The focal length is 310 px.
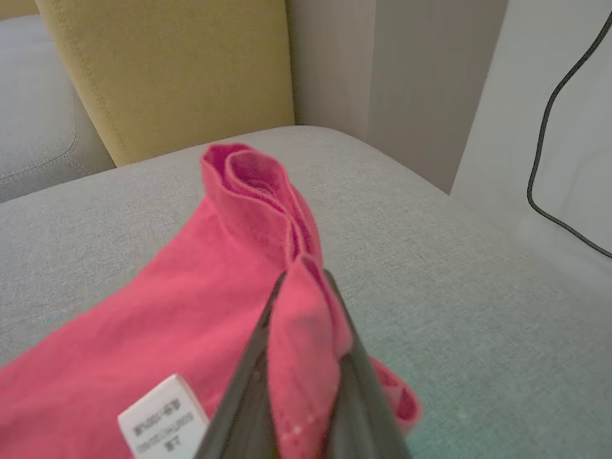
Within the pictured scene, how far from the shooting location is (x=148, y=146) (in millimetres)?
467

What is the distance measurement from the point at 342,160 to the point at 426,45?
22.1cm

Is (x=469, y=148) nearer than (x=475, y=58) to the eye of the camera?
No

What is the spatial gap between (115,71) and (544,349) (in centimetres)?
50.7

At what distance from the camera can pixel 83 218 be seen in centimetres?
26.0

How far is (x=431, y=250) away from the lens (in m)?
0.219

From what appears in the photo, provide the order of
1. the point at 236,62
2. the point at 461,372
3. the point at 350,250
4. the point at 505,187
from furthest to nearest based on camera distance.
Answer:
the point at 505,187, the point at 236,62, the point at 350,250, the point at 461,372

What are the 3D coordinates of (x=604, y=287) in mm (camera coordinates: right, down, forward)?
(433, 84, 442)

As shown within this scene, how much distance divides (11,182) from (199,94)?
0.300 meters

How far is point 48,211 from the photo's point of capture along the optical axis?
27.7 centimetres

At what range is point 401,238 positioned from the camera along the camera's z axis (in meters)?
0.229

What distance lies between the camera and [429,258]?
0.213 metres

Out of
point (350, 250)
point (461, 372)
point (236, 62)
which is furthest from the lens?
point (236, 62)

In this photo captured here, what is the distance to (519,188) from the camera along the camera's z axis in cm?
51.8

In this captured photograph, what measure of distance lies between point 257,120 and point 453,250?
0.406m

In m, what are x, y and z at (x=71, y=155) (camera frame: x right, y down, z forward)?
(-0.364, -0.115, 0.486)

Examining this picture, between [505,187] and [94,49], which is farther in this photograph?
[505,187]

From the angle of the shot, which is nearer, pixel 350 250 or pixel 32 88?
pixel 350 250

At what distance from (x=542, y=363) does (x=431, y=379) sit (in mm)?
60

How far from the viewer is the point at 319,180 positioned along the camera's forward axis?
0.295m

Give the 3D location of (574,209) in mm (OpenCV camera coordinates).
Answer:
(385, -29, 449)

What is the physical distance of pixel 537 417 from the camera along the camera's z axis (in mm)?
137

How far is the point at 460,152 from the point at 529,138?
119mm
